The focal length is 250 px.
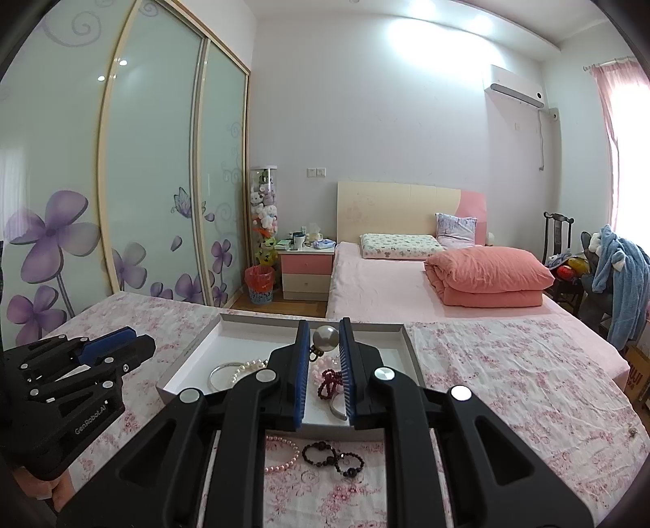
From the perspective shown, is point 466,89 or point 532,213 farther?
point 532,213

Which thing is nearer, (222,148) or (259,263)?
(222,148)

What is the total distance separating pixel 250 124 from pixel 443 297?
2.25 meters

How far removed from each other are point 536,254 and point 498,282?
6.613 ft

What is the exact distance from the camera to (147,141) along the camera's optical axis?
96.1 centimetres

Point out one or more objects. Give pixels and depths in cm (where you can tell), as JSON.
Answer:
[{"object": "thin silver bangle", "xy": [222, 376]}, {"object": "pink bead bracelet", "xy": [284, 457]}, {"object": "pearl bead", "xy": [325, 338], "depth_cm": 11.8}, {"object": "dark bead bracelet", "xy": [333, 457]}, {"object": "white pearl bracelet", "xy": [248, 365]}]

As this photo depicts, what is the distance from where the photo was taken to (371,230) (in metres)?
2.25

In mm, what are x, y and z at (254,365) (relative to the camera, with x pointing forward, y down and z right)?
(332, 147, -101)

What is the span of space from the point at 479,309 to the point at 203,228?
178.6cm

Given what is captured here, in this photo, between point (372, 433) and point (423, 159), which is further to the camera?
point (423, 159)

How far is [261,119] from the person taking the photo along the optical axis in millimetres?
2105

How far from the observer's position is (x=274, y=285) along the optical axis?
2.29m

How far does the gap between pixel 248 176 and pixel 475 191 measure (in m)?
2.25

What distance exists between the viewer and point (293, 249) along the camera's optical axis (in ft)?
6.93

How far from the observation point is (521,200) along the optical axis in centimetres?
205.7

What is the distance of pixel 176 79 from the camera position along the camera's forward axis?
3.373ft

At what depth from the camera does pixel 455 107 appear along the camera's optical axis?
1.89 metres

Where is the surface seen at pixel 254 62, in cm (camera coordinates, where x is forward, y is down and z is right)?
(191.1, -210.1, -72.9)
